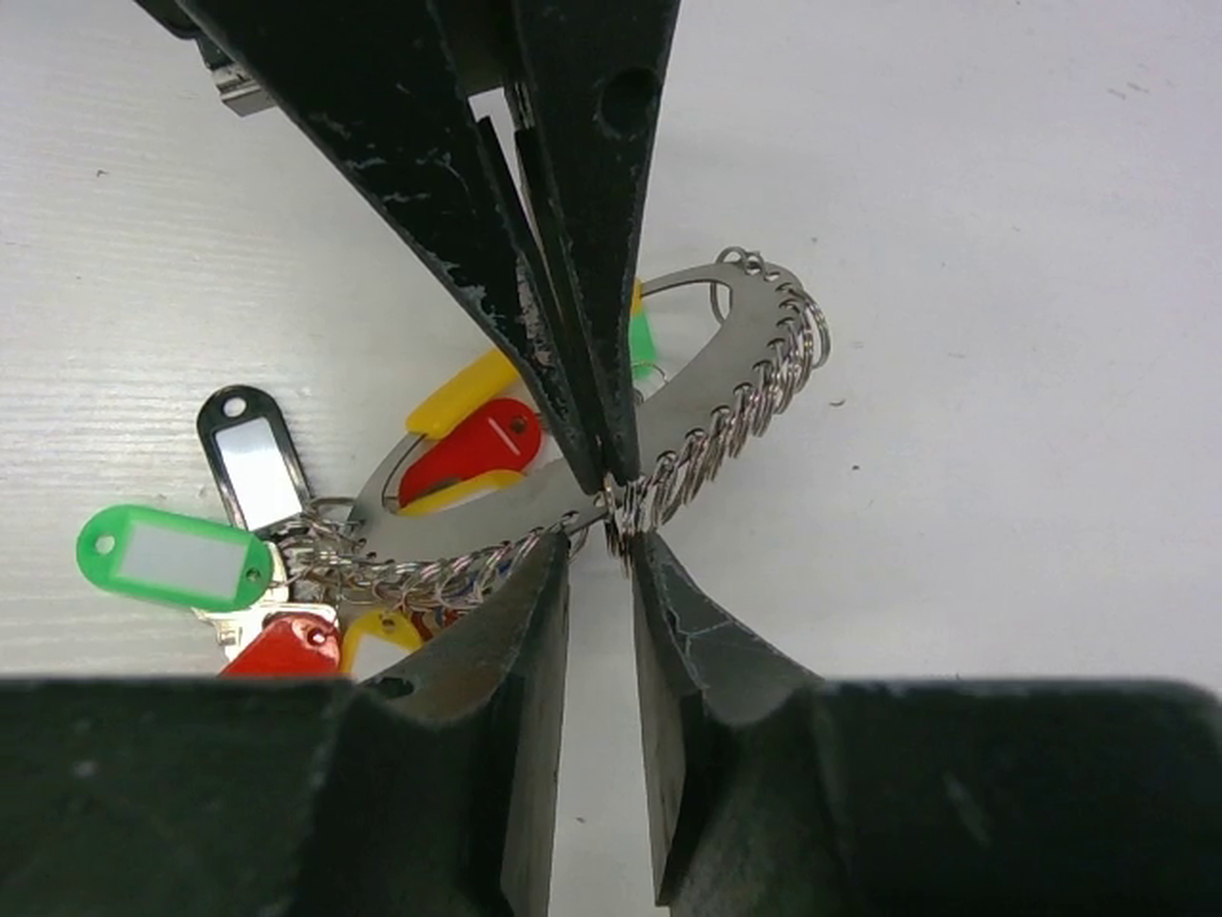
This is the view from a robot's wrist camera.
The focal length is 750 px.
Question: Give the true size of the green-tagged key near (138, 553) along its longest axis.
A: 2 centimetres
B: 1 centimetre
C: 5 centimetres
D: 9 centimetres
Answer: C

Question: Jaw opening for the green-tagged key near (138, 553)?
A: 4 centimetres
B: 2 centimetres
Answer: B

